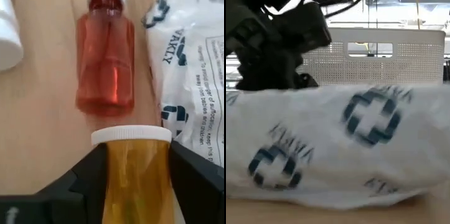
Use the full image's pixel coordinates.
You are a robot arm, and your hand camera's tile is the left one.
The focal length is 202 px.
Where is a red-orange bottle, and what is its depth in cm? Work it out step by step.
Position in the image: (105, 65)
Edges: (77, 58), (133, 58)
Size in pixels = 133 - 77 = 56 px
Real size ~ 3.6 cm
Depth = focal length * real size / size in pixels = 202 * 3.6 / 56 = 13.0 cm
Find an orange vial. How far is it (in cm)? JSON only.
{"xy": [138, 171], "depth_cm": 8.4}
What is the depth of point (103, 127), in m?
0.14
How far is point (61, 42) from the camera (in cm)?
15.5
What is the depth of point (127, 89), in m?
0.12
